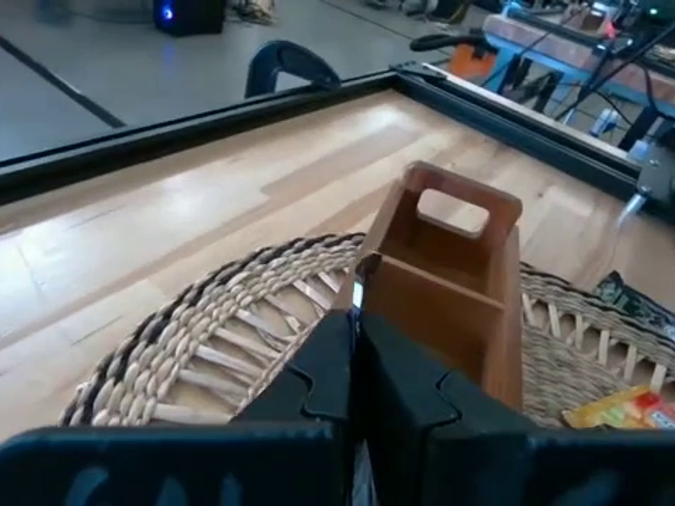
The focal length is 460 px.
From the lens, the spot at [446, 45] is about three hundred nineteen centimetres away.
Seen from the camera, the spot at [457, 406] lies at a depth of six centimetres.
Looking at the spot at [324, 65] and the spot at [229, 332], the camera sits closer to the spot at [229, 332].
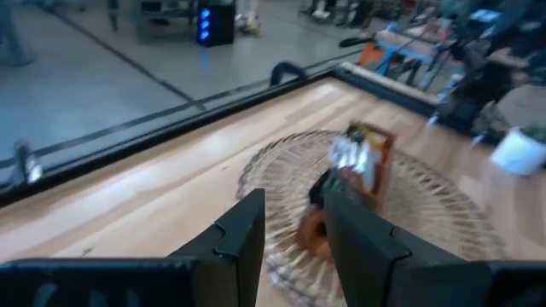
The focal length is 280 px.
From the lens, the spot at [238, 211] is about eight centimetres away.
Seen from the camera, the spot at [165, 131] lies at a depth of forty-six centimetres.
Looking at the spot at [150, 230] and the spot at [444, 233], the camera sits closer to the spot at [150, 230].
